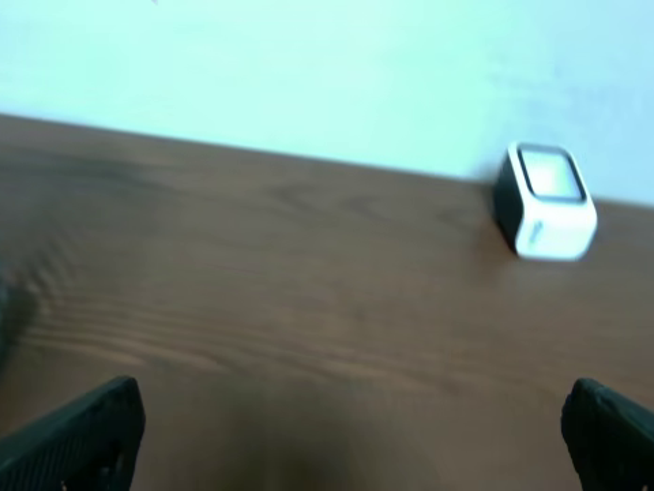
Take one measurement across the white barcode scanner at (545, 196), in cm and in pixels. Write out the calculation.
True span ≈ 13.1 cm
Opposite edges: (545, 146), (545, 258)
Apparent span = 258 − 146 = 112 px
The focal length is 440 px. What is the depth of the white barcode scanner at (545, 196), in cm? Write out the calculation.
Depth = focal length × true span ÷ apparent span = 440 × 13.1 ÷ 112 = 51.5 cm
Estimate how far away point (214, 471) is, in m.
0.27
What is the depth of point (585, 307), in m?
0.45
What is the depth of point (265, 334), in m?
0.36
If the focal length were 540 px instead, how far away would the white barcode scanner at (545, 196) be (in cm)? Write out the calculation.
Depth = focal length × true span ÷ apparent span = 540 × 13.1 ÷ 112 = 63.2 cm
